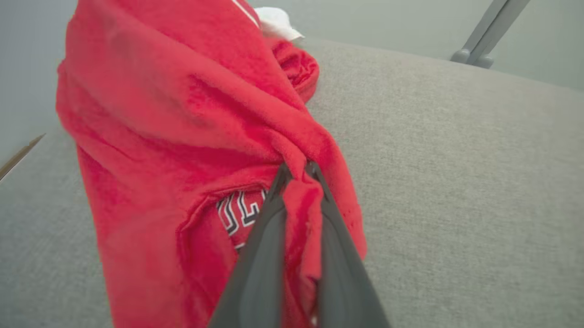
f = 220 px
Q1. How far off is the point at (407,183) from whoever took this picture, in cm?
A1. 16.4 cm

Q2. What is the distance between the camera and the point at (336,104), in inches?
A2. 8.3 in

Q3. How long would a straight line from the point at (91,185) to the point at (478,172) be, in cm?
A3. 28.0 cm

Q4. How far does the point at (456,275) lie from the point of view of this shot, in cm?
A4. 13.1 cm

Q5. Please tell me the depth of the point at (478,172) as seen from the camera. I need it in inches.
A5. 6.8 in

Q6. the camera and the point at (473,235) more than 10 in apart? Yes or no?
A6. no

